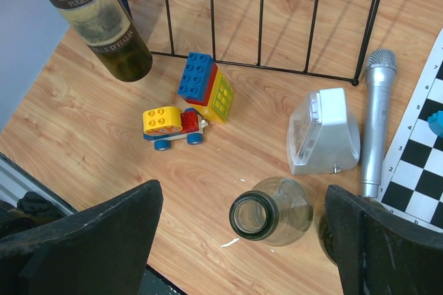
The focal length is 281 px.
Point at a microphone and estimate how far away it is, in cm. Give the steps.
Position in the image: (375, 123)
Edges: (374, 198), (382, 49)
Size in the image = sqrt((382 - 374)^2 + (198 - 49)^2) = 149 px
True size: about 23.1 cm
Distance = focal length * true size / size in the image = 281 * 23.1 / 149 = 43.6 cm
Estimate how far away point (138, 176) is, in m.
0.519
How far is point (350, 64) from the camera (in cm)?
48.2
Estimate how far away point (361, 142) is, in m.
0.443
